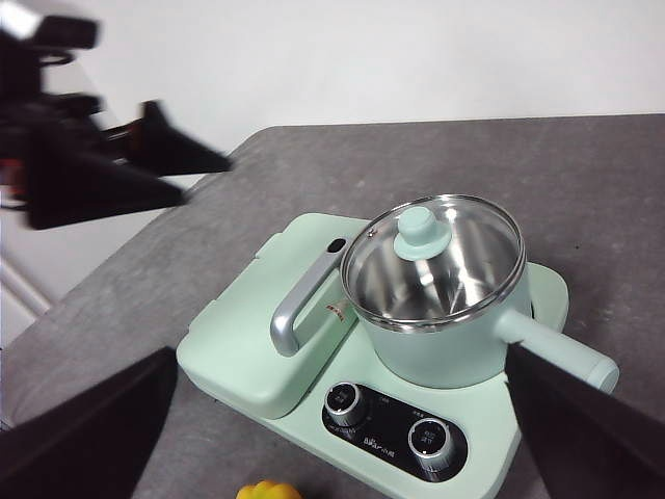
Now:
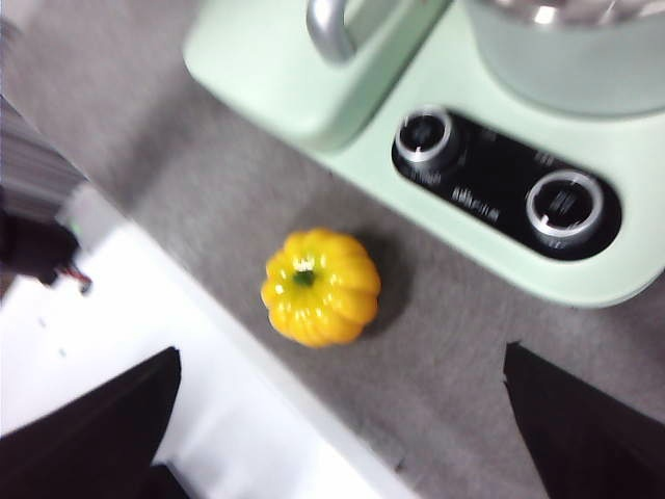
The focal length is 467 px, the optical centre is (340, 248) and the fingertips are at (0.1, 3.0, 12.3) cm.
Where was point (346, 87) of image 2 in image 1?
[292, 369]
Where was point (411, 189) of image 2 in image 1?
[335, 441]
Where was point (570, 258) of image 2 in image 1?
[441, 480]
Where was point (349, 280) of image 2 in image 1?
out of view
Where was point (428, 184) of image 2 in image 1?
[347, 437]
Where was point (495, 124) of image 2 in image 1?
[387, 391]
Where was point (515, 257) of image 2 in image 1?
[406, 483]
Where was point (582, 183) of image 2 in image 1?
[438, 423]
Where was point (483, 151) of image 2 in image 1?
[381, 410]
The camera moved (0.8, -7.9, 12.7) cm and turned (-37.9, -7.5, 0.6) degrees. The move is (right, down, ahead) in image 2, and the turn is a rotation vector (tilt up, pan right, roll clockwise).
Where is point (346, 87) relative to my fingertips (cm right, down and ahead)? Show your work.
Same point in image 1: (292, 369)
Lens distortion: small
With the camera's turn undone = (292, 369) rotated by (37.9, 7.5, -0.6) degrees = (354, 46)
Parallax in y = 46 - 87 = -41 px
Pixels from centre = 46 - 248 = -202 px
Depth = (focal length · move down - pixels from centre · move ahead) / parallax = (467 · (-7.9) - (-202) · 12.7) / (-41) = (-3689.3 - (-2565.4)) / (-41) = -1123.9 / (-41) = 27.4 cm
Right of the camera = (x - centre x) · depth / focal length = (346 - 340) · 27.4 / 467 = 0.4 cm
Down from the camera = (y - centre y) · depth / focal length = (87 - 248) · 27.4 / 467 = -9.4 cm
From the fingertips = (right, down, depth) - fingertips = (0.4, -9.4, 27.4) - (0.1, 3.0, 12.3) = (0.3, -12.4, 15.1) cm
Between the fingers? no
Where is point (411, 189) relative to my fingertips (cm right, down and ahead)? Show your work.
Same point in image 1: (335, 441)
Lens distortion: small
With the camera's turn undone = (335, 441) rotated by (37.9, 7.5, -0.6) degrees = (398, 118)
Parallax in y = 118 - 189 = -71 px
Pixels from centre = 118 - 248 = -130 px
Depth = (focal length · move down - pixels from centre · move ahead) / parallax = (467 · (-7.9) - (-130) · 12.7) / (-71) = (-3689.3 - (-1651)) / (-71) = -2038.3 / (-71) = 28.7 cm
Right of the camera = (x - centre x) · depth / focal length = (411 - 340) · 28.7 / 467 = 4.4 cm
Down from the camera = (y - centre y) · depth / focal length = (189 - 248) · 28.7 / 467 = -3.6 cm
From the fingertips = (right, down, depth) - fingertips = (4.4, -3.6, 28.7) - (0.1, 3.0, 12.3) = (4.3, -6.6, 16.4) cm
Between the fingers? no
